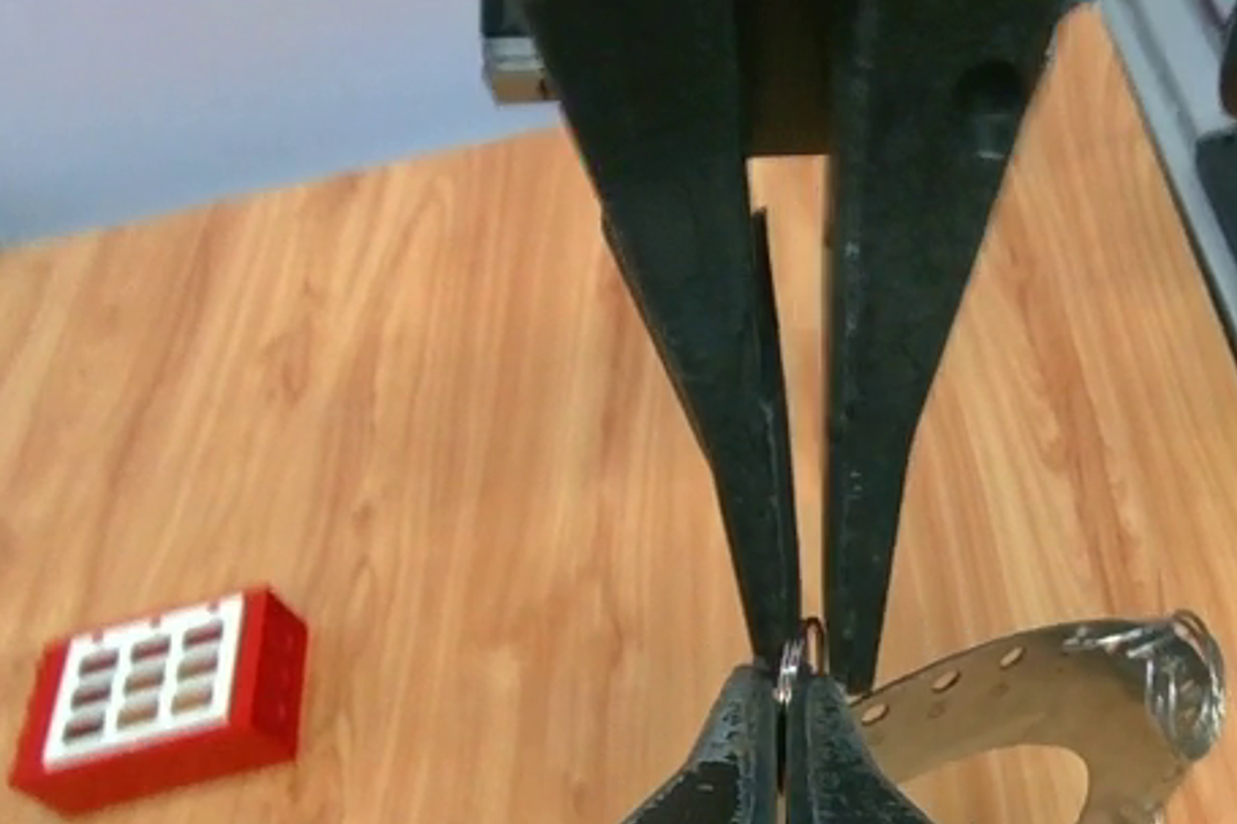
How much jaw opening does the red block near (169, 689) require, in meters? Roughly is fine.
0.07m
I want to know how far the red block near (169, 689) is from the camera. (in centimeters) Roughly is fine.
43cm
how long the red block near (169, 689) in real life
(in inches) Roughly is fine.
4in
